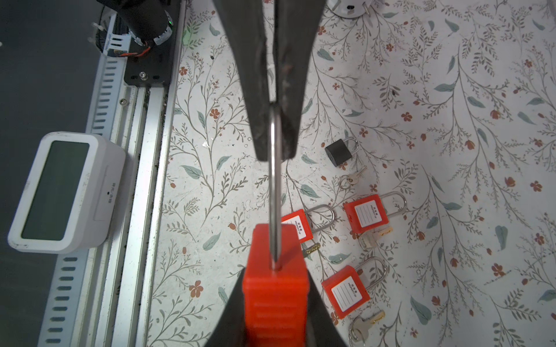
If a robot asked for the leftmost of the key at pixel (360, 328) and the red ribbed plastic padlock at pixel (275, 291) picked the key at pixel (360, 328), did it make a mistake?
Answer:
yes
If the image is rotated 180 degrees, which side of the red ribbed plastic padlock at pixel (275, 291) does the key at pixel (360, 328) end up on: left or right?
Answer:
left
